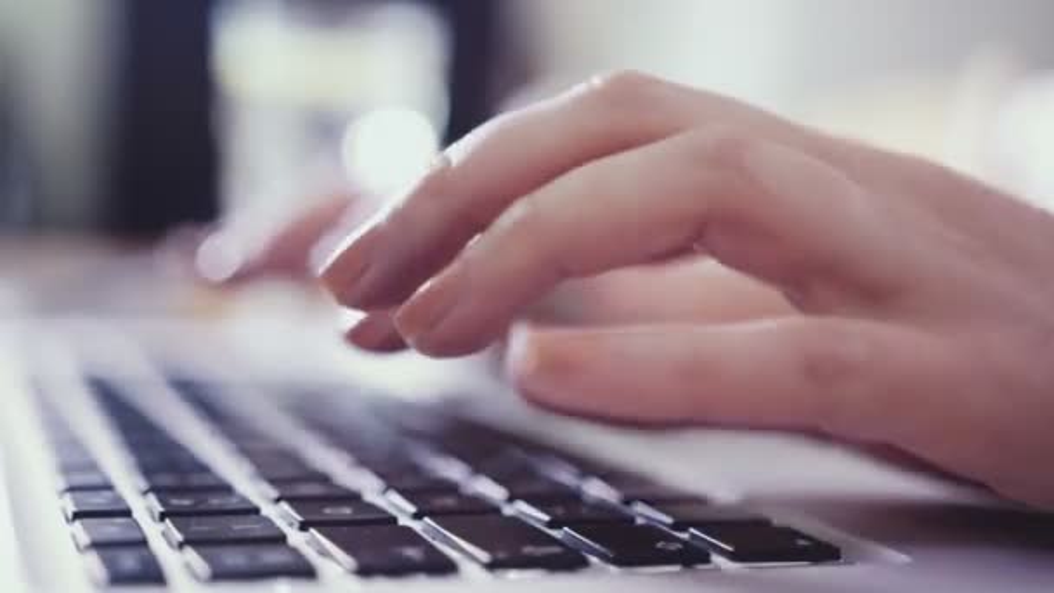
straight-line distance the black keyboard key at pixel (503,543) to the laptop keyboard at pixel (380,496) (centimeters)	3.9
